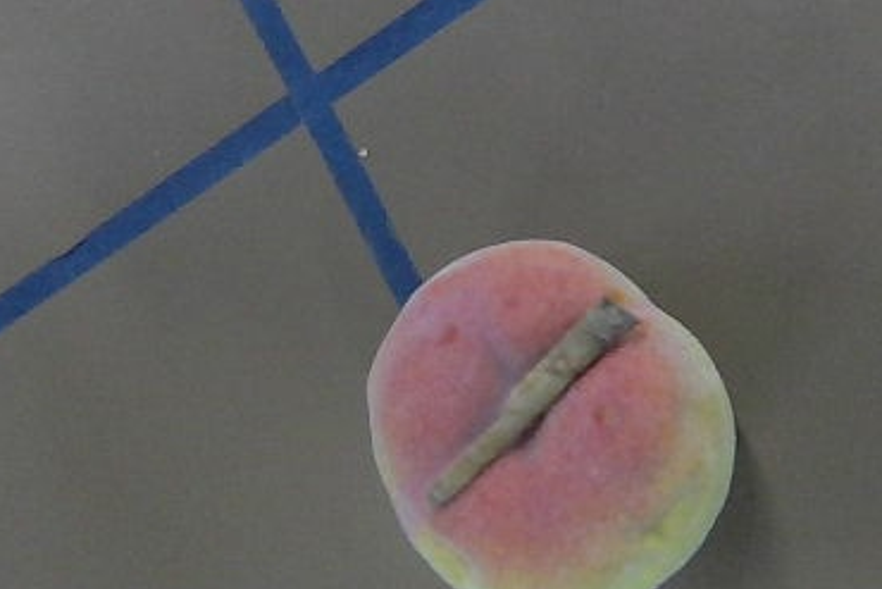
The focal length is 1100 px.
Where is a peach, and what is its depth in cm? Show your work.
Pixel: (582, 518)
Edges: (411, 300), (679, 568)
Span in pixels = sqrt((679 - 411)**2 + (568 - 300)**2) = 379 px
Real span ~ 8.1 cm
Depth = focal length * real span / span in pixels = 1100 * 8.1 / 379 = 23.5 cm
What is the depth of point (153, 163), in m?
0.331
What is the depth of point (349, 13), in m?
0.312
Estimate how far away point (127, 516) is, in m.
0.332
